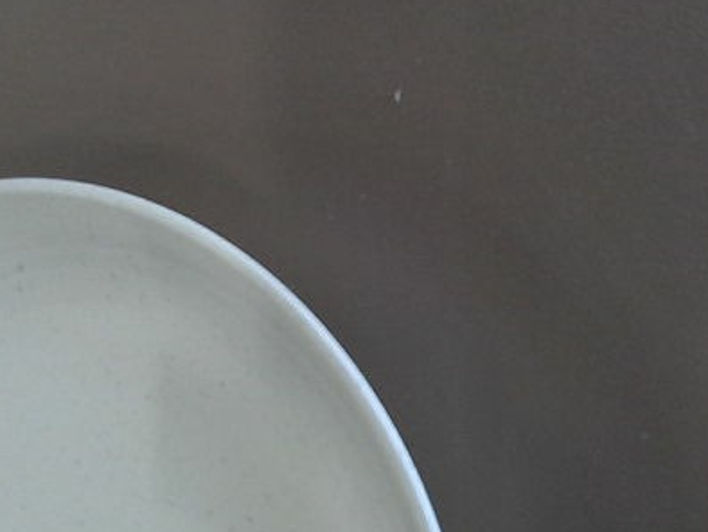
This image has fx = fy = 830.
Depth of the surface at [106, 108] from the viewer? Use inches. 7.8 inches
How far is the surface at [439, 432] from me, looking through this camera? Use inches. 6.6 inches
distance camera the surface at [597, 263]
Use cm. 15.6 centimetres
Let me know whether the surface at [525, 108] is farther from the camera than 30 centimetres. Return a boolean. false
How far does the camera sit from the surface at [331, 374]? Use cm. 16.9 centimetres
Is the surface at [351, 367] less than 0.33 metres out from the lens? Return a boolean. true
